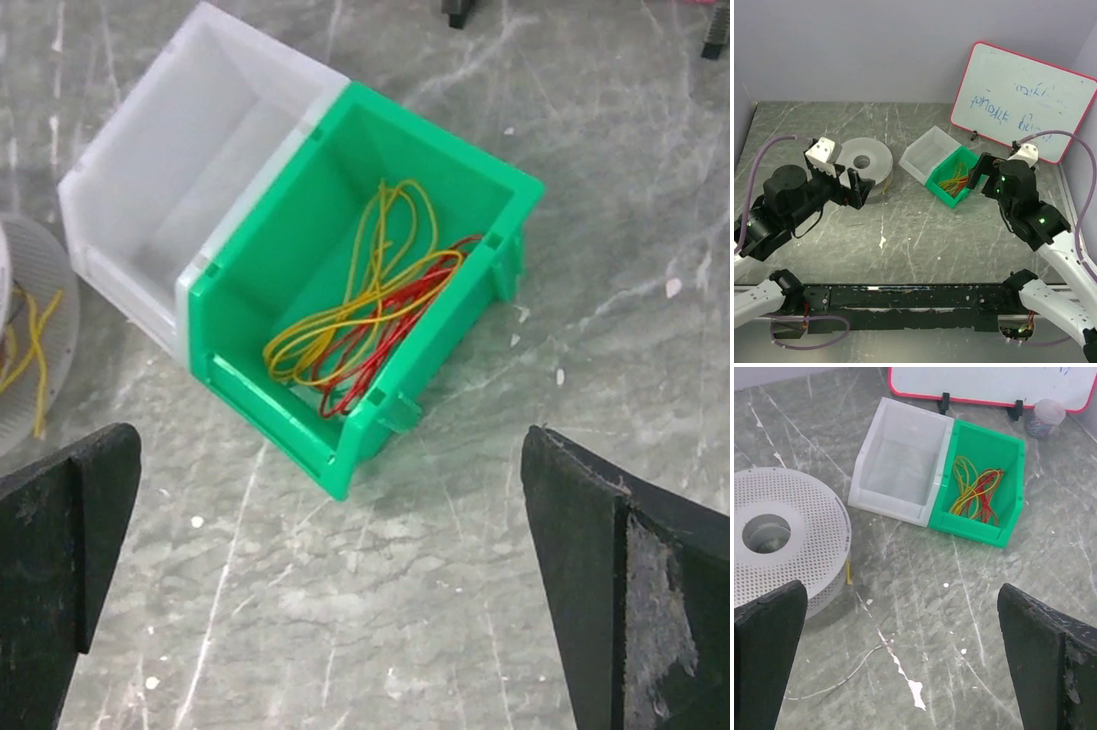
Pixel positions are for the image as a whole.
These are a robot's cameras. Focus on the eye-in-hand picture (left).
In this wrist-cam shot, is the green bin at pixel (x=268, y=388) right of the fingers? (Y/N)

N

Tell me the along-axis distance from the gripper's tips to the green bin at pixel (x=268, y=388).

approximately 14.0 centimetres

